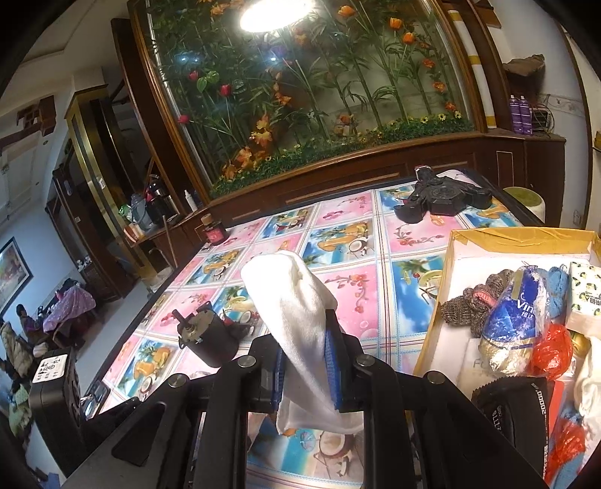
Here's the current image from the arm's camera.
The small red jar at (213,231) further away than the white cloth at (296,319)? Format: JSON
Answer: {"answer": true}
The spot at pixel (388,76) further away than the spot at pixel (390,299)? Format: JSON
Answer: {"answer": true}
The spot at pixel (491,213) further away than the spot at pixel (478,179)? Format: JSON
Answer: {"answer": false}
